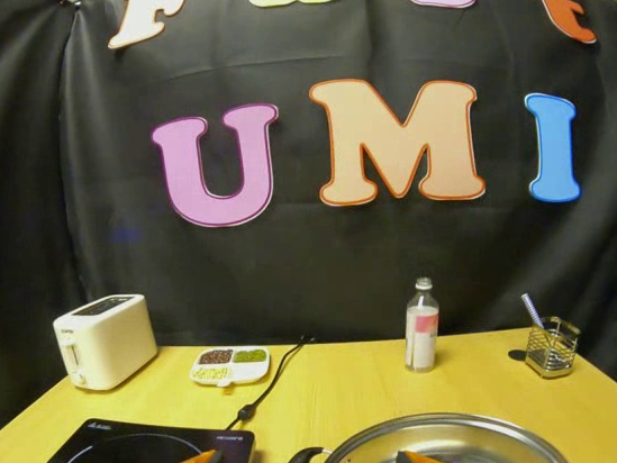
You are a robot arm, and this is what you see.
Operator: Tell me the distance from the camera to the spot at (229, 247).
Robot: The spot at (229, 247) sits about 0.790 m away.
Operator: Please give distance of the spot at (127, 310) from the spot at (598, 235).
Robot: The distance is about 1.085 m.
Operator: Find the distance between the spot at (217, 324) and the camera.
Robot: Maybe 0.820 m.
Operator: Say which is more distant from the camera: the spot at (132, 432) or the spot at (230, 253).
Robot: The farther one is the spot at (230, 253).
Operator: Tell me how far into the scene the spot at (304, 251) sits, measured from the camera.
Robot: Approximately 0.774 m.
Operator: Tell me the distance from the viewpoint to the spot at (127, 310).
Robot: 0.663 m.
